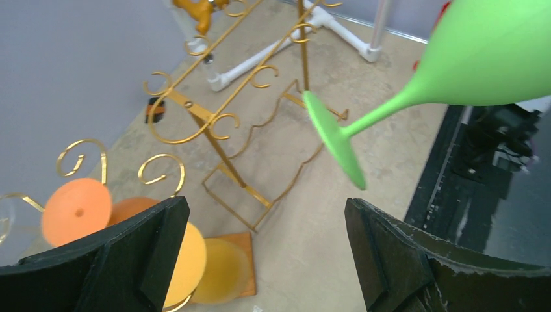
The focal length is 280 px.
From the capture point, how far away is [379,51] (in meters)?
0.70

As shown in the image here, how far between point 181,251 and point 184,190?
1.367 feet

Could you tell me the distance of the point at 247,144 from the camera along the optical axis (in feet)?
2.22

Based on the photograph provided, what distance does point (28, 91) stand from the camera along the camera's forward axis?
1.699ft

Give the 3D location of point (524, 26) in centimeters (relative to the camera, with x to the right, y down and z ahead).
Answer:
(10.9, -5.8, 12.4)

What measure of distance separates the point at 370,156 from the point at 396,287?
0.58 metres

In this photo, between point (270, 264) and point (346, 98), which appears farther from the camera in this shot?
point (346, 98)

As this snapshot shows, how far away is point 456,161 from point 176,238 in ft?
2.11

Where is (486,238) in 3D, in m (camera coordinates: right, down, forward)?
(0.402, 0.158, 0.535)

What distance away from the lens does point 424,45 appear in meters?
0.75

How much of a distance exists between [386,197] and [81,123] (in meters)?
0.70

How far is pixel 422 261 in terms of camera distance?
0.231 feet

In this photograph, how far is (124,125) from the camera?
731 mm

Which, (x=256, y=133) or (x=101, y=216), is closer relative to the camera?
(x=101, y=216)

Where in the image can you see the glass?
(481, 58)

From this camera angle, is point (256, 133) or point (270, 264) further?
point (256, 133)

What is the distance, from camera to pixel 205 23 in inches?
17.27

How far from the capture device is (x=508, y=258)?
0.52 m
